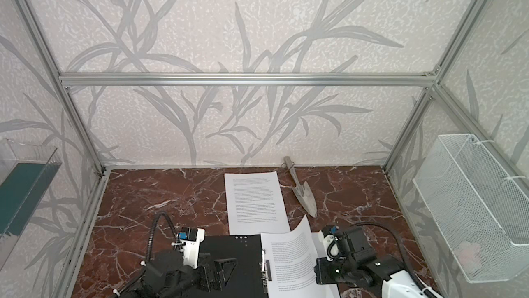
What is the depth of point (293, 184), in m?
1.18
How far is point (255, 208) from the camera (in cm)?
110.7
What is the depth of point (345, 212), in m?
1.10
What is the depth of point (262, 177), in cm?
120.8
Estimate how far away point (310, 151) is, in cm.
123.1
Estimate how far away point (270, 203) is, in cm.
113.2
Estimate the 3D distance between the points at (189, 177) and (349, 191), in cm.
63.1
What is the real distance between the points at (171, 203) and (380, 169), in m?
0.86
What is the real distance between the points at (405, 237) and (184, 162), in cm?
87.3
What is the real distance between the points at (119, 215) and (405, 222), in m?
1.03
